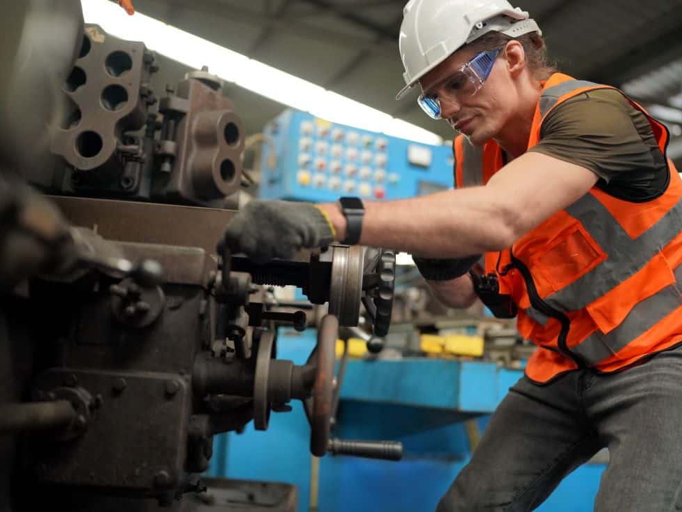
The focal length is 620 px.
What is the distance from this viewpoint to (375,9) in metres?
4.57

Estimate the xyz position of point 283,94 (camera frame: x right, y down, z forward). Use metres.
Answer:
(-0.54, -1.51, 5.85)

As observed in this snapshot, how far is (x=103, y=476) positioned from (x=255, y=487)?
844 mm

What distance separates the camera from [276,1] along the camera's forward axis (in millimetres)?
4636

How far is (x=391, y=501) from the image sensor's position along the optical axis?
7.26ft

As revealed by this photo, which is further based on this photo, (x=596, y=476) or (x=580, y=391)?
(x=596, y=476)

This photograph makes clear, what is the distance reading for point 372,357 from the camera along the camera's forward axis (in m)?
2.39

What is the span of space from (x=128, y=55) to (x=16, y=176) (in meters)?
0.56

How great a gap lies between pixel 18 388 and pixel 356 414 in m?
1.98

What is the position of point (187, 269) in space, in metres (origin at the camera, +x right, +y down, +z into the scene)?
(-0.21, 0.02, 0.85)

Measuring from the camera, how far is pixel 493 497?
120 centimetres

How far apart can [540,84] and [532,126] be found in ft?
0.79

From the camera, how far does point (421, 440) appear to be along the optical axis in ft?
8.64

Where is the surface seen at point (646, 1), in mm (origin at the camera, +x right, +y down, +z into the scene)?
(1949, -1623, 3946)

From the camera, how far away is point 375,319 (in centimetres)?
102

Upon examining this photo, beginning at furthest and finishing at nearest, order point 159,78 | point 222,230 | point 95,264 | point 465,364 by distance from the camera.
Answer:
point 159,78 > point 465,364 > point 222,230 > point 95,264

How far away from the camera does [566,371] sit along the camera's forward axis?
3.98 ft

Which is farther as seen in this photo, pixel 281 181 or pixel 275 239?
pixel 281 181

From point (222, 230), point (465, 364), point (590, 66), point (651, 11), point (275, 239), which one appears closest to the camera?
point (275, 239)

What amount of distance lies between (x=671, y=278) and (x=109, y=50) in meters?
1.04

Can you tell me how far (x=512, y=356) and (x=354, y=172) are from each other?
3.86ft

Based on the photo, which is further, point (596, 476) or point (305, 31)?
point (305, 31)

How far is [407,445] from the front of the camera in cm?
270
